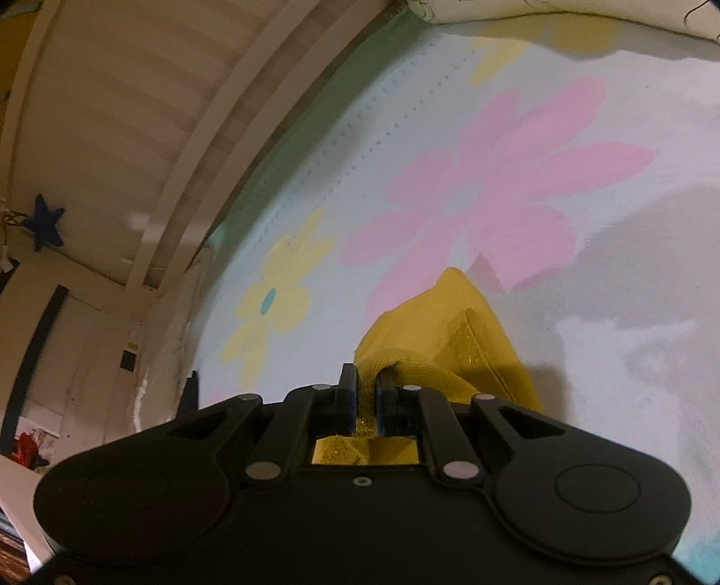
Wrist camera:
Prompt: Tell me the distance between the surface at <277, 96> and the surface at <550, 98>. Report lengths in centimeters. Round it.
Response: 79 cm

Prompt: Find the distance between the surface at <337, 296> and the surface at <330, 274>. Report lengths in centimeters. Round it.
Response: 4 cm

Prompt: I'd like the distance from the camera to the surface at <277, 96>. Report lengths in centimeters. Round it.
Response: 77 cm

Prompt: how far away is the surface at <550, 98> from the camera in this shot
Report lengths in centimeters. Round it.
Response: 20 cm

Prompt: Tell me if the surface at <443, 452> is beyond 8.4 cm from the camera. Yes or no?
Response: No

